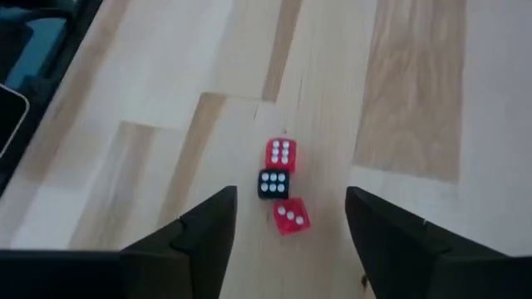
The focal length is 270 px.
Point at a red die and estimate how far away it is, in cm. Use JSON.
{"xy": [293, 221], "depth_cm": 11.5}
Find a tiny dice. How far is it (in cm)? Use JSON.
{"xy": [274, 178], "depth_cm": 12.0}
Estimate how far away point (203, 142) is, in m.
0.146
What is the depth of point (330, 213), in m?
0.124
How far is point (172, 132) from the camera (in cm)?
15.0
